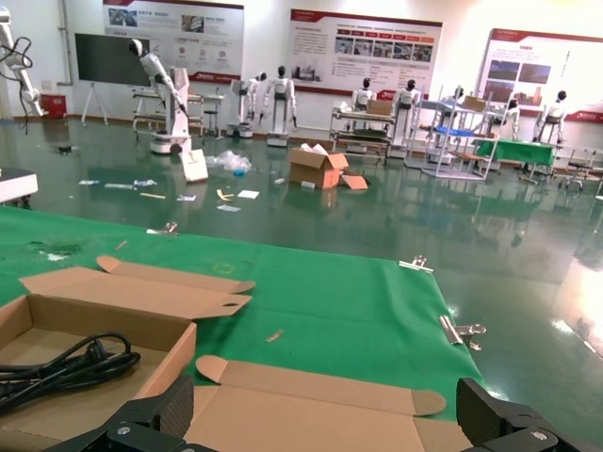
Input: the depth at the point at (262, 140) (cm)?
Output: 694.2 cm, roughly.
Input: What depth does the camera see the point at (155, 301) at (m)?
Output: Close to 0.535 m.
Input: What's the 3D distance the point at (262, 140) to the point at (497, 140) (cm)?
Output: Just about 398.7 cm.
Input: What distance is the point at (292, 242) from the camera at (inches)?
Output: Depth: 116.7 in.
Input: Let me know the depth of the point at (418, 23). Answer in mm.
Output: I'd estimate 6009 mm.
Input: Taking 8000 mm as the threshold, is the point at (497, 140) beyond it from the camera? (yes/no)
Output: No
